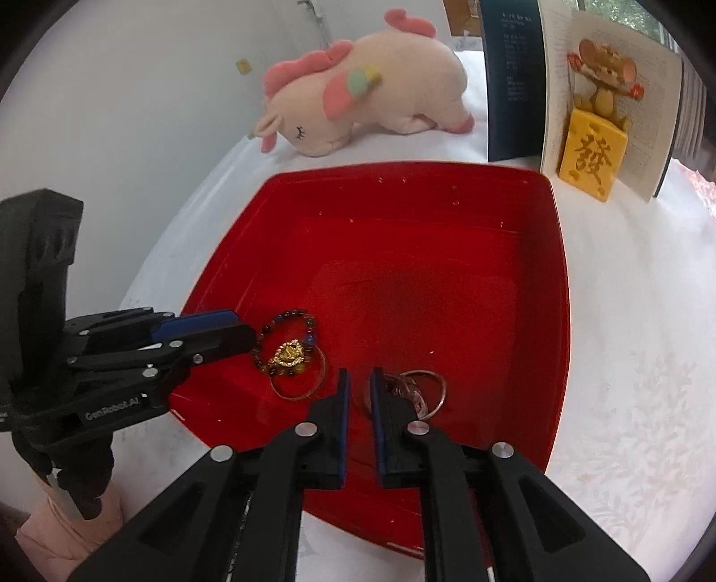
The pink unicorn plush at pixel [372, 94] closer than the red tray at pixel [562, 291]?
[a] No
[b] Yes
[a] No
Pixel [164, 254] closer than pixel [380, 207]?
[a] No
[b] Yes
[a] No
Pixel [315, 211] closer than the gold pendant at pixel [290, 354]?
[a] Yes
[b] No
[b] No
